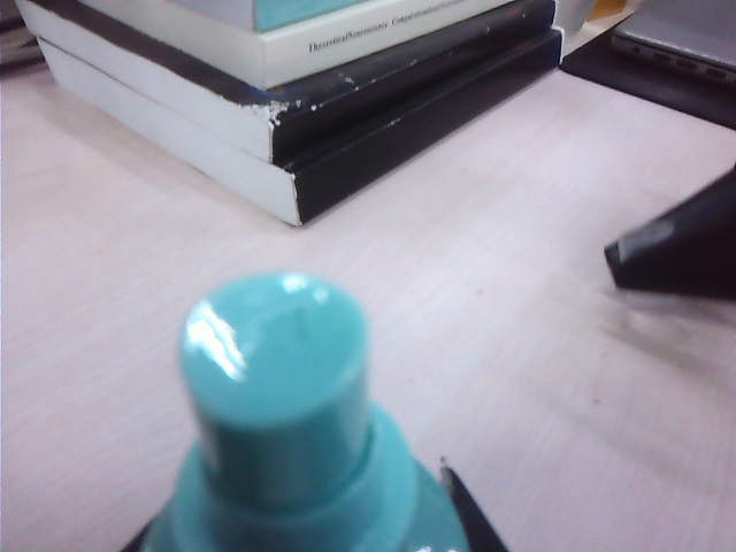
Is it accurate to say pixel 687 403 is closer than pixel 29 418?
No

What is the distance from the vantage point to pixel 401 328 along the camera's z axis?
197 millimetres

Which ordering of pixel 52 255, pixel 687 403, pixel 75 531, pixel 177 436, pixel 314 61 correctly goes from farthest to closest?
pixel 314 61 > pixel 52 255 > pixel 687 403 > pixel 177 436 > pixel 75 531

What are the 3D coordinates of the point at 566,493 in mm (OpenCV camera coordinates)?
(56, 64, 155)

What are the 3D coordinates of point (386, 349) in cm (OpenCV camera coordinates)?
(0.3, 2.6, 18.9)

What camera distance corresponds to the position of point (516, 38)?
35.2cm

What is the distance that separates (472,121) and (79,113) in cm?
22.9

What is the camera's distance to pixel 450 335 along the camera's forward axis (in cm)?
19.7

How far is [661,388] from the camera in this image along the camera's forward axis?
0.614 ft

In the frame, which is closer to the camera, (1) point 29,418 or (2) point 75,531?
(2) point 75,531

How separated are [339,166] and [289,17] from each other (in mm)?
66

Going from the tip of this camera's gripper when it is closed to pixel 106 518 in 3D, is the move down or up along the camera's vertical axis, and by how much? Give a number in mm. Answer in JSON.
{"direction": "down", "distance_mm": 26}

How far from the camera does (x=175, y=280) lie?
0.206 m

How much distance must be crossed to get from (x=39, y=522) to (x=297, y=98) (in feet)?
0.584

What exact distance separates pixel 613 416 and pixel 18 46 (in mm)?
396

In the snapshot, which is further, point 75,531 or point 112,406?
point 112,406

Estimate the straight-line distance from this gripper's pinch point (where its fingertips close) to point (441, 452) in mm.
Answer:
74

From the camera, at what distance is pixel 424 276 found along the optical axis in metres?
0.220

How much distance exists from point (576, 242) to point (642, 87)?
208 millimetres

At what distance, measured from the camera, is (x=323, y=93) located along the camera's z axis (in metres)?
0.237

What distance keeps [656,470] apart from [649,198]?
165 mm

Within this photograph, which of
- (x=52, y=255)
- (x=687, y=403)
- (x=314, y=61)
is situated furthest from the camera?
(x=314, y=61)

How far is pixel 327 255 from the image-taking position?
0.737 feet

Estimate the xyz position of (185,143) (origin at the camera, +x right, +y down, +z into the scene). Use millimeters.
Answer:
(-93, -65, 254)

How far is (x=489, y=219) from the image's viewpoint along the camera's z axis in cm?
25.4

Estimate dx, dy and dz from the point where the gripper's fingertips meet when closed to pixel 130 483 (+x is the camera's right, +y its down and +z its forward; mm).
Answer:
(-60, 20, 52)

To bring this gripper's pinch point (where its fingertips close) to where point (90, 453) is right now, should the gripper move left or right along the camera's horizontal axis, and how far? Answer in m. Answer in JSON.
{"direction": "left", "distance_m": 0.074}
